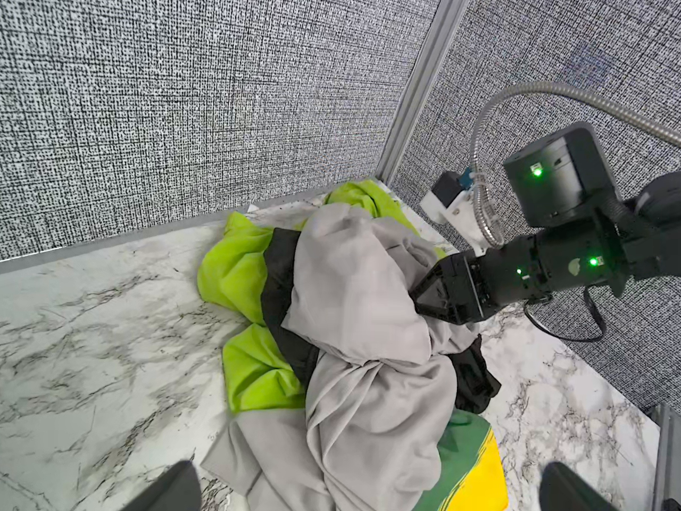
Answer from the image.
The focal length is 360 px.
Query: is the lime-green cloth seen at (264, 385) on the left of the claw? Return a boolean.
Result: True
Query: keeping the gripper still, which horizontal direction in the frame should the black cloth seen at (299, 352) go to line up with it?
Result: right
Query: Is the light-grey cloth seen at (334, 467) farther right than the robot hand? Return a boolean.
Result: False
